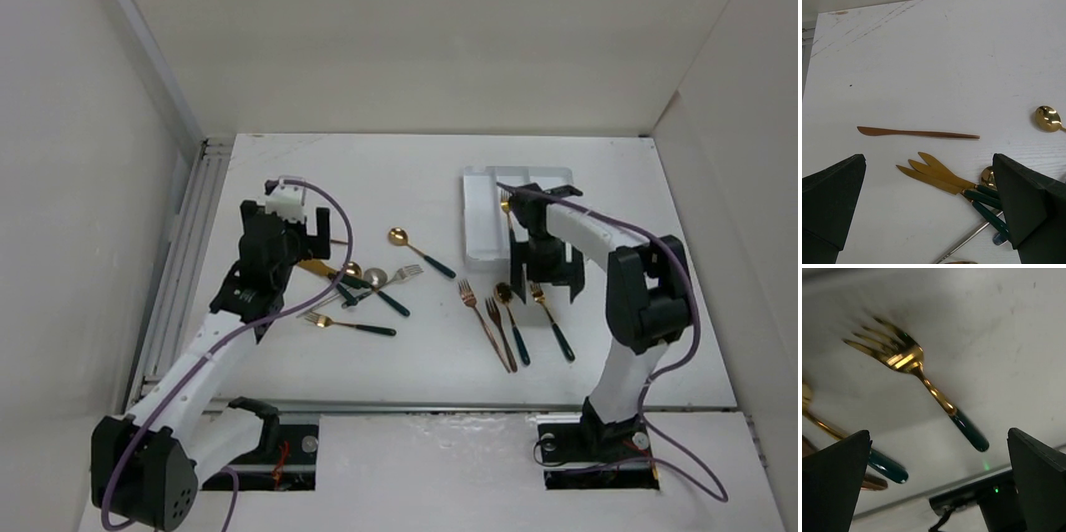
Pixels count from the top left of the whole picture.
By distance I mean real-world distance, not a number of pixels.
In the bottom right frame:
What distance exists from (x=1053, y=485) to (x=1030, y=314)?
111mm

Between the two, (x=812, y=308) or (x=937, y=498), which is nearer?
(x=812, y=308)

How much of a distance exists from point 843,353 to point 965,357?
7.7 cm

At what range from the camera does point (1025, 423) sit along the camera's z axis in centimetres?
25.4

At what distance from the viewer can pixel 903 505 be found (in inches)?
13.20

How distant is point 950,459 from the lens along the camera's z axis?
27.1cm

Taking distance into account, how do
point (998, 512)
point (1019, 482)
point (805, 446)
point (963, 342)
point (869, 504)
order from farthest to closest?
point (998, 512) > point (869, 504) > point (805, 446) > point (963, 342) > point (1019, 482)

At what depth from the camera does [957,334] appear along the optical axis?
14.8 centimetres

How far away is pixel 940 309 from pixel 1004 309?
0.04 m

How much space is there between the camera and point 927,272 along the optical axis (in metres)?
0.12

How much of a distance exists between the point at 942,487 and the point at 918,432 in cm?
14.9

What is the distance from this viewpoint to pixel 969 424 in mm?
224

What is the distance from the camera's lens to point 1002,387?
0.20m

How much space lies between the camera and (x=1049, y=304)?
0.486ft

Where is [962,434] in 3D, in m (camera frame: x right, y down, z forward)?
(0.028, 0.034, 0.238)

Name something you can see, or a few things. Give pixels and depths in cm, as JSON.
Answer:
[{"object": "green handle", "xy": [969, 430], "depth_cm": 22.8}]

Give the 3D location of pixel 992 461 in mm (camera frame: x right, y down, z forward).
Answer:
(76, 80, 309)

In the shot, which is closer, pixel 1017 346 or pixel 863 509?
pixel 1017 346
